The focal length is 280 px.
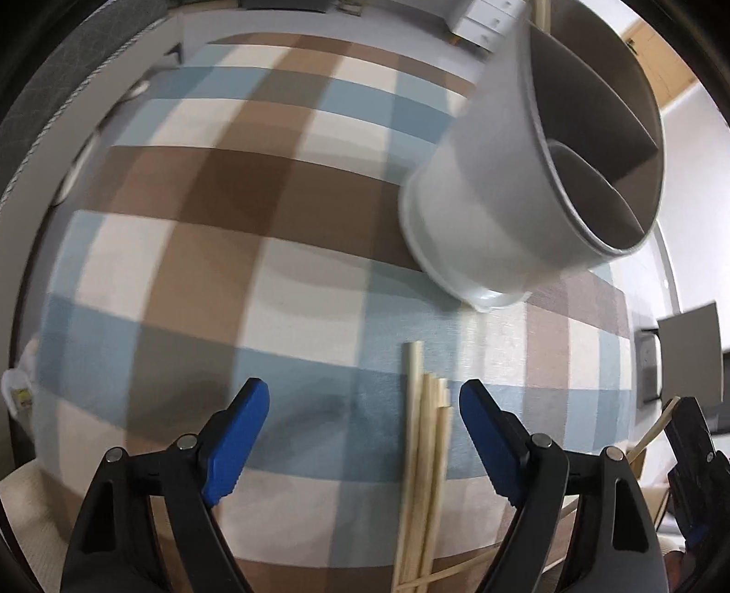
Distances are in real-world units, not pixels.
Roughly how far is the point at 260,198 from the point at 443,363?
15.0 centimetres

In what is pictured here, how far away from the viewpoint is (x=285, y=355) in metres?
0.140

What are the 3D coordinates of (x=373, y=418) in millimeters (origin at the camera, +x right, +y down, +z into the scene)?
(5, 65, 142)

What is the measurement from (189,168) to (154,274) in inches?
3.08

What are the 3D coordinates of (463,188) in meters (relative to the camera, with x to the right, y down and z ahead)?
(0.042, -0.047, 0.112)

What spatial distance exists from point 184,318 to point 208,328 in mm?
16

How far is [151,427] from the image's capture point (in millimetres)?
107

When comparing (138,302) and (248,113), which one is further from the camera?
(248,113)

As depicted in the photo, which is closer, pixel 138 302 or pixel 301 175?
pixel 138 302

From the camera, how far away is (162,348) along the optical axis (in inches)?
4.78

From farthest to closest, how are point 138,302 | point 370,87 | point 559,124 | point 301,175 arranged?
point 370,87 → point 301,175 → point 138,302 → point 559,124

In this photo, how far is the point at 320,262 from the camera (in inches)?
6.24

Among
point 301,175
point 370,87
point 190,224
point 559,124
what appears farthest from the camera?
point 370,87

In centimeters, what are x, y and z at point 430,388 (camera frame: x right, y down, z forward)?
(3.7, 5.1, 15.1)

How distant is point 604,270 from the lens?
0.833 ft

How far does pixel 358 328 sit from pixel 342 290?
2.3 cm

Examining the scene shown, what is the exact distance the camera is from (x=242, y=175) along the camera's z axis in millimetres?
161

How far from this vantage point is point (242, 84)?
18.6 cm

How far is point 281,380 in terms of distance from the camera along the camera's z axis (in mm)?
135

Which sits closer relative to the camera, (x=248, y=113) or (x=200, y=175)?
(x=200, y=175)

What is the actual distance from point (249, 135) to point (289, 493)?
0.231 meters

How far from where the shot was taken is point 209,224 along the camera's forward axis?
146 millimetres

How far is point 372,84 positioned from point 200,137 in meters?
0.170
